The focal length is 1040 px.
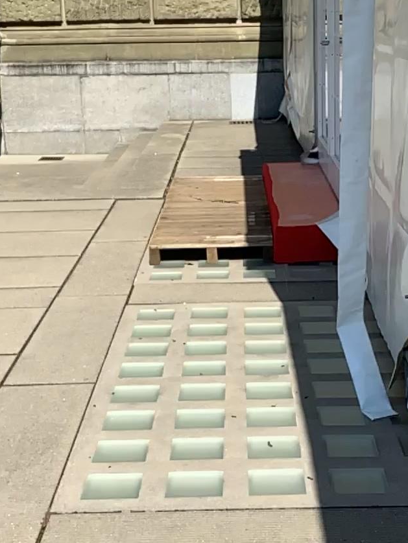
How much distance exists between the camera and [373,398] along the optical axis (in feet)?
13.4

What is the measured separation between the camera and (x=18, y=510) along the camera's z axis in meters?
3.31

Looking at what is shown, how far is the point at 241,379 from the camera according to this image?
442cm

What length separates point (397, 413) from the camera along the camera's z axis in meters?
3.94

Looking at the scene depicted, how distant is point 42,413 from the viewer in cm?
409

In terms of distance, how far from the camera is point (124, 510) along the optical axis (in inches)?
130

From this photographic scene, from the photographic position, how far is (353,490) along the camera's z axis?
11.1 feet
